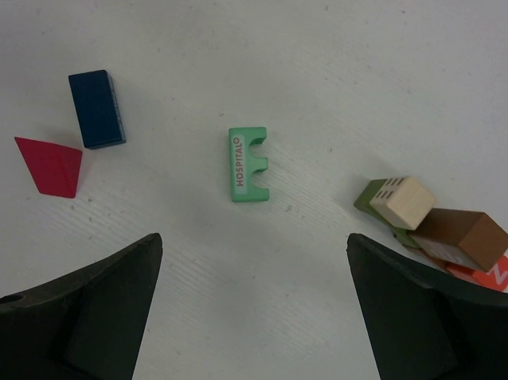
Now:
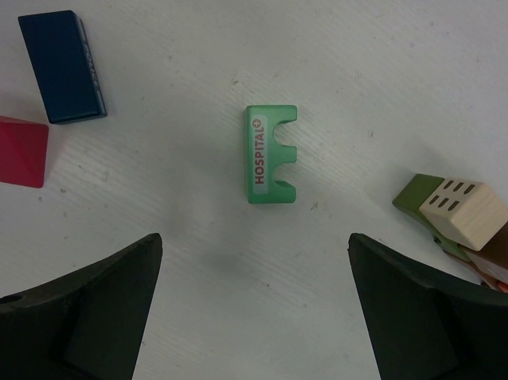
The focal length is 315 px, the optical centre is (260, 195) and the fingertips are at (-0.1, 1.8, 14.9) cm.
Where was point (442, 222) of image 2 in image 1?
[384, 210]
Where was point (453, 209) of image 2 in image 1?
[389, 197]
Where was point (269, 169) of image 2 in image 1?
[247, 175]
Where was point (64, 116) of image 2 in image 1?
[95, 142]
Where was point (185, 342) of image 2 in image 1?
[186, 331]
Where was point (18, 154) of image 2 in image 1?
[60, 170]
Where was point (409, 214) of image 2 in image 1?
[366, 211]
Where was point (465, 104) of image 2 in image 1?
[404, 124]
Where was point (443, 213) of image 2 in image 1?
[383, 201]
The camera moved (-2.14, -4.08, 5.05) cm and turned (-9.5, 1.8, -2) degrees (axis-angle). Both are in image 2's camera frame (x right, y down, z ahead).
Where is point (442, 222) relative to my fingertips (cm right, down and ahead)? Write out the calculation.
Match in image 1: (384, 210)
Lens distortion: small
Corrected for the turn = (384, 210) rotated by (9.5, -1.8, 2) degrees = (374, 162)
Disparity in x = 374 - 442 = -68 px
Pixels from centre = 374 - 260 = 114 px
Depth = (focal length * move right - pixels from centre * move ahead) / disparity = (315 * (-2.14) - 114 * 5.05) / (-68) = (-674.1 - 575.7) / (-68) = -1249.8 / (-68) = 18.4 cm
Right of the camera ≈ 10.8 cm
Down from the camera ≈ 1.6 cm
Offset = (right, down, depth) - fingertips = (10.8, 1.6, 18.4) - (-0.1, 1.8, 14.9) = (10.9, -0.2, 3.5) cm
Between the fingers? no
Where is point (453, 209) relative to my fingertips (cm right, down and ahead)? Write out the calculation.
Match in image 1: (389, 197)
Lens distortion: small
Corrected for the turn = (389, 197) rotated by (9.5, -1.8, 2) degrees = (380, 149)
Disparity in x = 380 - 453 = -73 px
Pixels from centre = 380 - 260 = 120 px
Depth = (focal length * move right - pixels from centre * move ahead) / disparity = (315 * (-2.14) - 120 * 5.05) / (-73) = (-674.1 - 606) / (-73) = -1280.1 / (-73) = 17.5 cm
Right of the camera ≈ 10.9 cm
Down from the camera ≈ 0.8 cm
Offset = (right, down, depth) - fingertips = (10.9, 0.8, 17.5) - (-0.1, 1.8, 14.9) = (11.0, -1.0, 2.6) cm
Between the fingers? no
